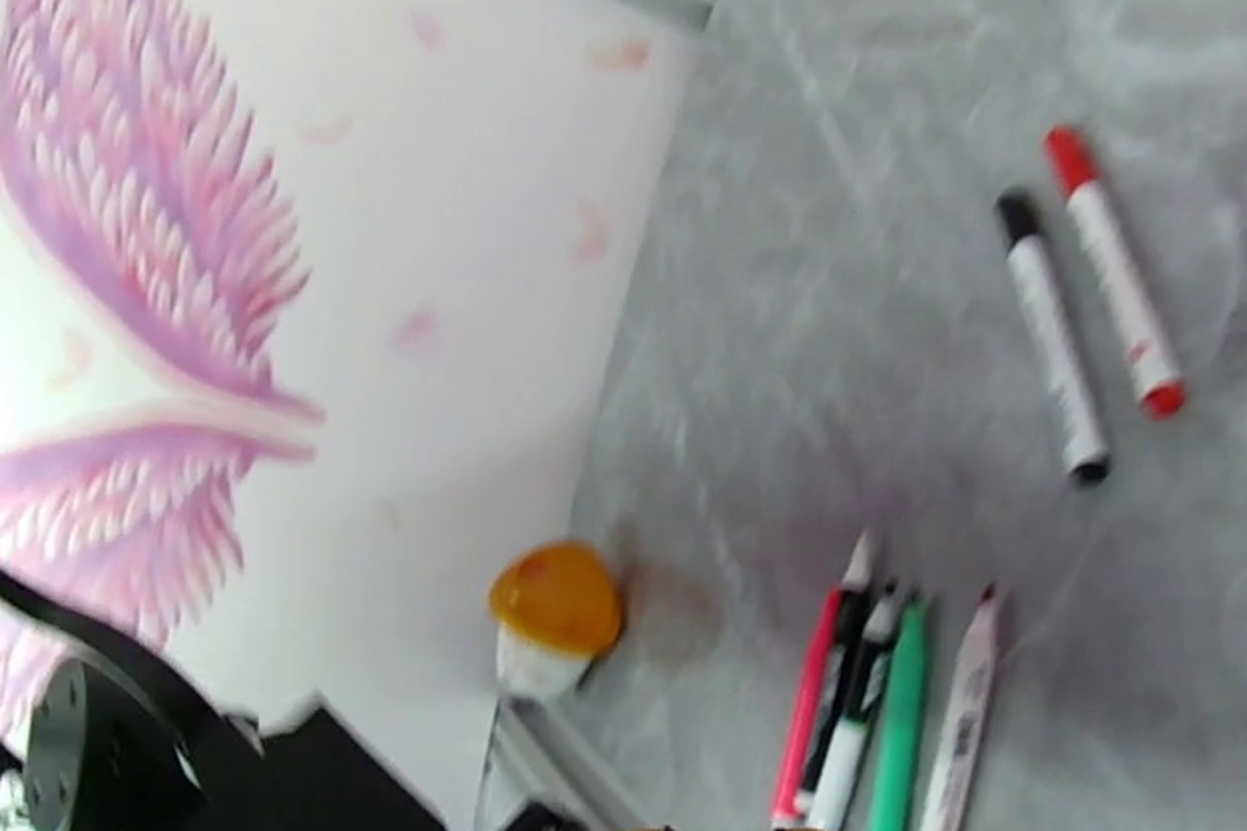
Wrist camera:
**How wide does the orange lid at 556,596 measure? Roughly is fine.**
9 centimetres

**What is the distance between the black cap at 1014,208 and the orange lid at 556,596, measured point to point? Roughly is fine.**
40 centimetres

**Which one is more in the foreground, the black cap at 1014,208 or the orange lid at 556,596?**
the black cap

